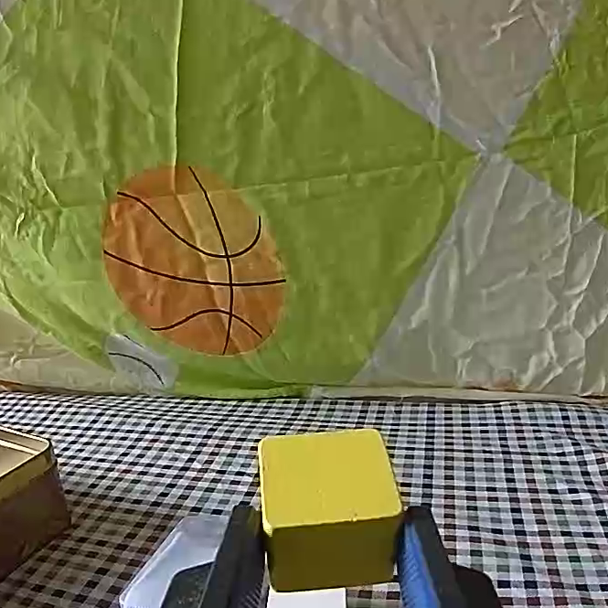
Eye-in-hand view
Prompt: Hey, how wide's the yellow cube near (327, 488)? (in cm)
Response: 2.9 cm

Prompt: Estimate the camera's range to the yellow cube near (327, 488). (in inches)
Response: I'd estimate 4.6 in.

